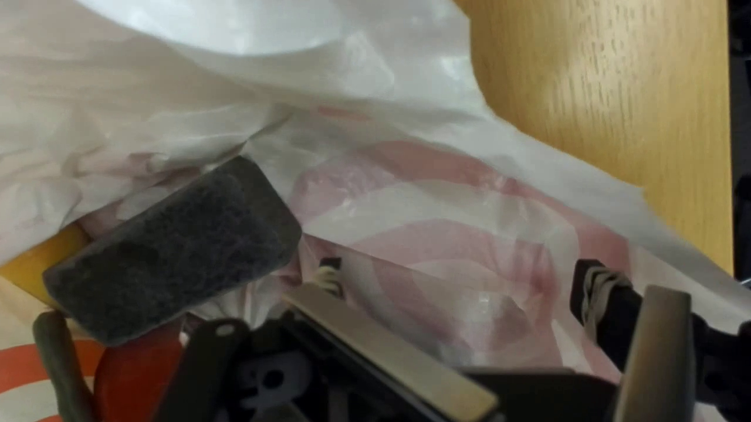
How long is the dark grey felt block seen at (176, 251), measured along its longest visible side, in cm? 11.8
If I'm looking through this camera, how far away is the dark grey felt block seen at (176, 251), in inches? 7.5
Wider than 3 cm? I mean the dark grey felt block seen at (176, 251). yes
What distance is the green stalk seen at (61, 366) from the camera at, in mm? 210
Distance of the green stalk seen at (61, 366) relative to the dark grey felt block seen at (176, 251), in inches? 3.5
